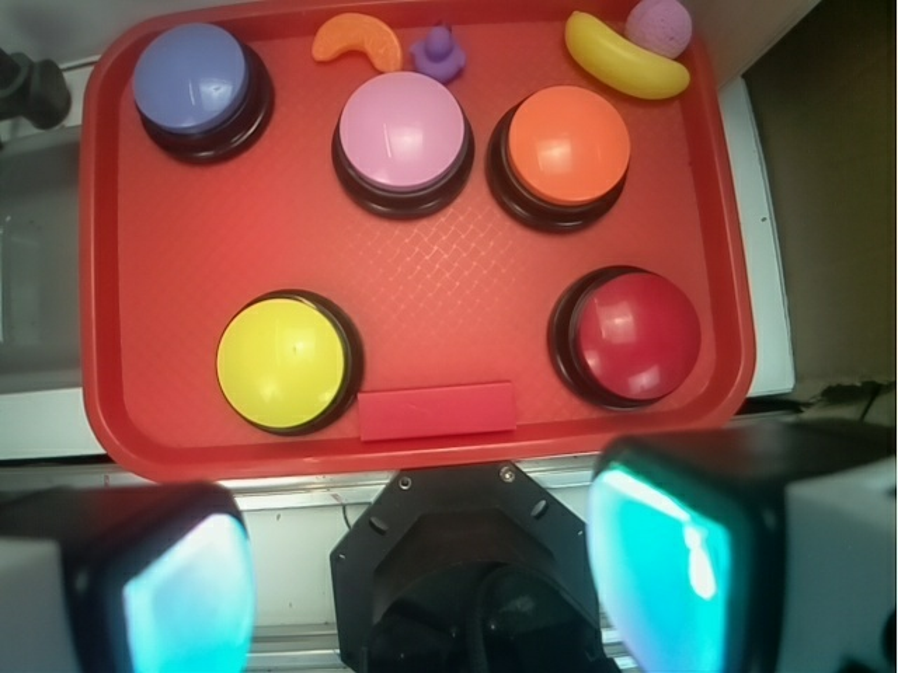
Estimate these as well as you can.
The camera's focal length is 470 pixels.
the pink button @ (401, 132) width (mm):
73
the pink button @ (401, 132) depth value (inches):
10.1
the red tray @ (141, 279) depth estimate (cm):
28.1
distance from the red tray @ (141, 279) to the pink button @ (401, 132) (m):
0.184
